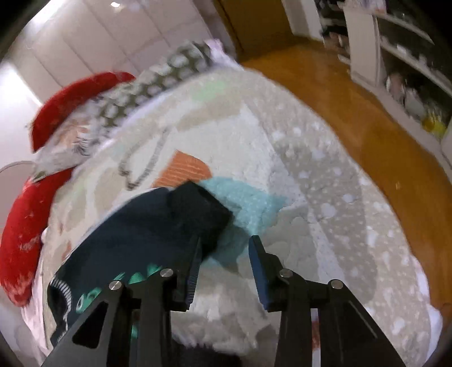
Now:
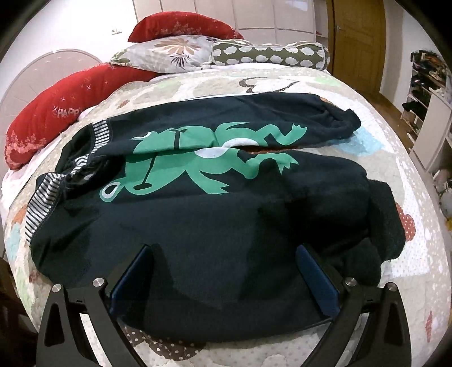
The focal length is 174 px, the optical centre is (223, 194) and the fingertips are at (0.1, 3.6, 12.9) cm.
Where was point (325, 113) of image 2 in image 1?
[179, 225]
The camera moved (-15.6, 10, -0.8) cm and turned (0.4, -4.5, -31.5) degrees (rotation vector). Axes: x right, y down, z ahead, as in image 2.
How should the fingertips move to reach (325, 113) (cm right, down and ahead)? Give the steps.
Match in image 1: (179, 225)
Lens distortion: too large to triangulate
Estimated depth ≈ 16.1 cm
Right of the camera ≈ 11.9 cm
Down from the camera ≈ -9.5 cm
Offset = (right, down, depth) − fingertips = (11.9, -9.5, 16.1) − (0.1, 3.6, 12.9) = (11.8, -13.1, 3.2) cm
Is that point where the fingertips would close? no
